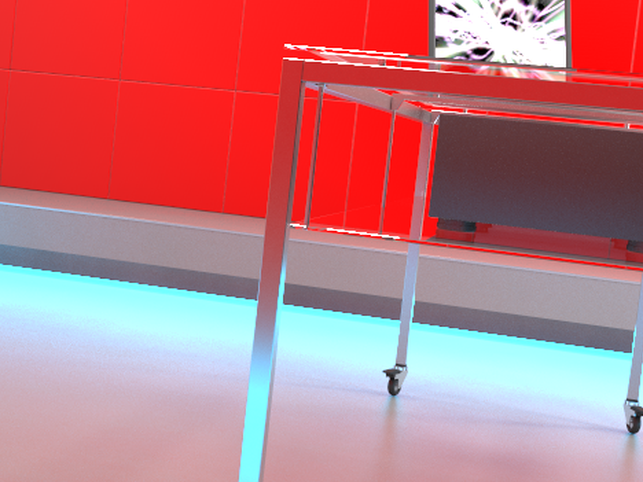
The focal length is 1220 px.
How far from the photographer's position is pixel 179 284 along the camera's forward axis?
4.37 m

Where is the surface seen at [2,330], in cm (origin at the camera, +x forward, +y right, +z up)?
(317, -84, -24)

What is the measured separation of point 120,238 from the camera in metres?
4.19

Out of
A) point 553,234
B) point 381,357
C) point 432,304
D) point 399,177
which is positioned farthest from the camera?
point 399,177

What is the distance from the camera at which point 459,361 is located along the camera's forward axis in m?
3.53

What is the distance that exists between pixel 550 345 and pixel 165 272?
1356mm

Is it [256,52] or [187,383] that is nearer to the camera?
[187,383]

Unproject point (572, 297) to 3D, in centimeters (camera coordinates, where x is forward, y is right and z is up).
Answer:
(392, 78, -17)

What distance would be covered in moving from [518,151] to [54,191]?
369cm

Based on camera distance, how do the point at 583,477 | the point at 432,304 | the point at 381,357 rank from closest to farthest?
the point at 583,477
the point at 381,357
the point at 432,304

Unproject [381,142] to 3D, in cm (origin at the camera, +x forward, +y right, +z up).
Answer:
(481, 23, 39)

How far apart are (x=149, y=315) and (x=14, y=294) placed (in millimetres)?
458

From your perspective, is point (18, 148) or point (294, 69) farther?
point (18, 148)

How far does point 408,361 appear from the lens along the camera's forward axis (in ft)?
11.3

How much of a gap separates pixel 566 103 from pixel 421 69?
0.24 m

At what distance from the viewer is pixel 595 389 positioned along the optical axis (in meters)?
3.36

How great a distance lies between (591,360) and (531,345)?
229 mm

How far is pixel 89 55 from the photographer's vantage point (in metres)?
5.01

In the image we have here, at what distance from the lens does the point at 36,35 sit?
5048mm

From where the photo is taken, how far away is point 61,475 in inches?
77.2

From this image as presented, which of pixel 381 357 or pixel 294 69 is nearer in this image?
pixel 294 69

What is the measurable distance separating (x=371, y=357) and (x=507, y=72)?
207 centimetres

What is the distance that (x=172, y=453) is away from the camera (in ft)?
7.15
